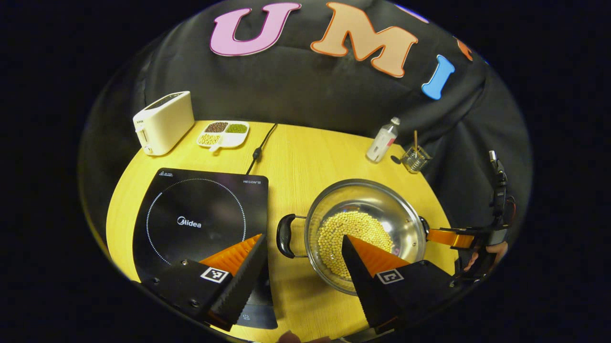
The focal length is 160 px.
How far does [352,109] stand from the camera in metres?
0.48

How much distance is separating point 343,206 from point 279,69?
467 millimetres

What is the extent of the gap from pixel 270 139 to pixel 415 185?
0.53 m

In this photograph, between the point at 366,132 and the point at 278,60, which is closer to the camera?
the point at 278,60

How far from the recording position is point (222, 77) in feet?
1.14

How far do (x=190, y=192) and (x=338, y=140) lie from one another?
1.562 feet

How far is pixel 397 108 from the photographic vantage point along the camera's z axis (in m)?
0.46

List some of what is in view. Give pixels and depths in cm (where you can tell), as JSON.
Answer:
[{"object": "white toaster", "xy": [163, 122]}, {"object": "black induction cooktop", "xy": [200, 214], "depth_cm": 19.0}, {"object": "yellow tabletop", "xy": [305, 157], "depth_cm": 42.0}, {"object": "stainless pot", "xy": [365, 224], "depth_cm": 28.5}]

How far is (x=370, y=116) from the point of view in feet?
1.64

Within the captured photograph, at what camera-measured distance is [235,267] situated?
8.0 centimetres

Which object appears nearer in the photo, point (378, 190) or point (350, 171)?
point (378, 190)

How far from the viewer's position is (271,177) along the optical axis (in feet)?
1.12

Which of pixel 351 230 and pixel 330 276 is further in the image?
pixel 351 230

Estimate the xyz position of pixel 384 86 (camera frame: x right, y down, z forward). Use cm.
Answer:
(27.3, -34.3, 39.1)

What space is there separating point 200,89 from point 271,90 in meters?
0.27

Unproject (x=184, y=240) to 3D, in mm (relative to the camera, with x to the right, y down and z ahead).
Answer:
(-178, 111, 150)

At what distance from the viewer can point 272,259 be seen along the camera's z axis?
216 mm

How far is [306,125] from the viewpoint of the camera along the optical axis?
534 millimetres
